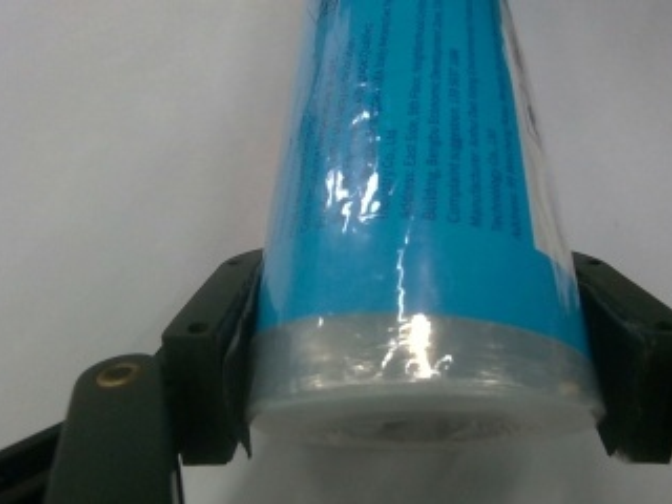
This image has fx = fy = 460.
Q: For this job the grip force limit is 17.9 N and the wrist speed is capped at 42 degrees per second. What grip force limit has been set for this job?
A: The grip force limit is 17.9 N.
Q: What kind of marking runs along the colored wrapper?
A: It has lines of small dark printed text.
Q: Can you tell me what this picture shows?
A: A blue, plastic-wrapped cylindrical container with a clear or whitish end is held between the black jaws of a gripper, above a pale background.
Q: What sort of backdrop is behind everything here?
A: A plain, pale whitish surface
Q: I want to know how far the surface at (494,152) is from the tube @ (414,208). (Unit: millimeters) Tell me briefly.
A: approx 17 millimetres
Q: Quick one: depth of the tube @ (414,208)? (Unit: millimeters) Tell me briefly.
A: Maybe 59 millimetres.
